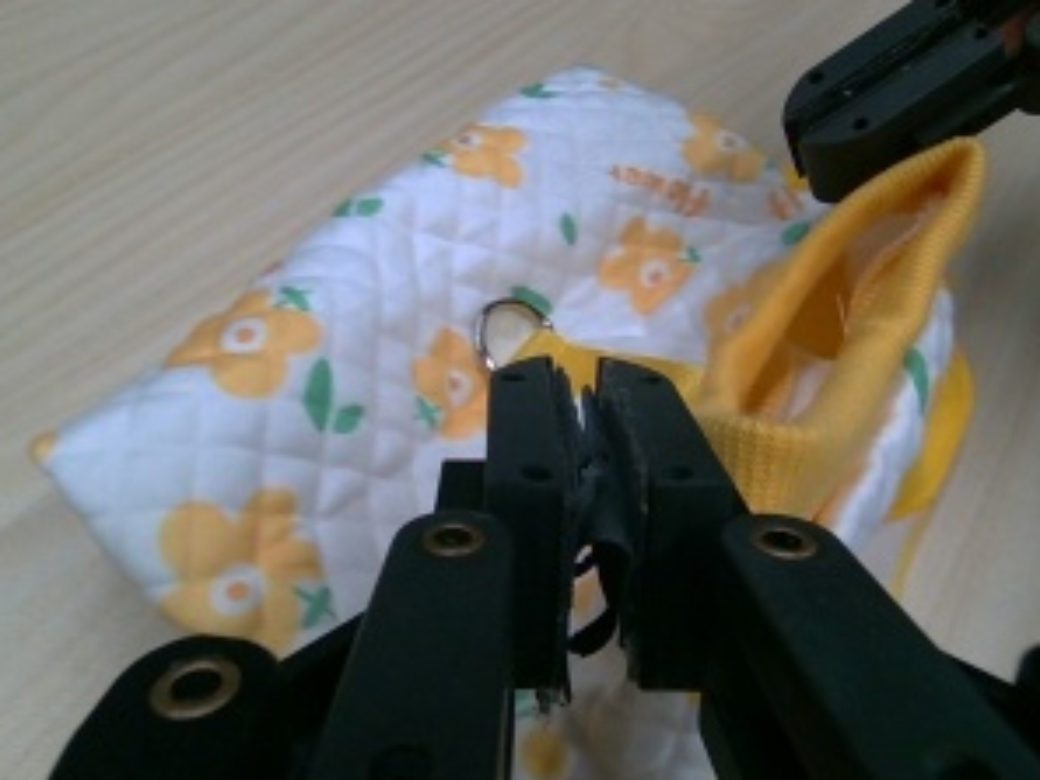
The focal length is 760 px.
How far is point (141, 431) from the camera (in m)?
0.135
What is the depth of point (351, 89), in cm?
25.7
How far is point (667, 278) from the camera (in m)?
0.207
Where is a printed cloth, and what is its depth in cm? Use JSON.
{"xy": [597, 208], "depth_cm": 20.4}
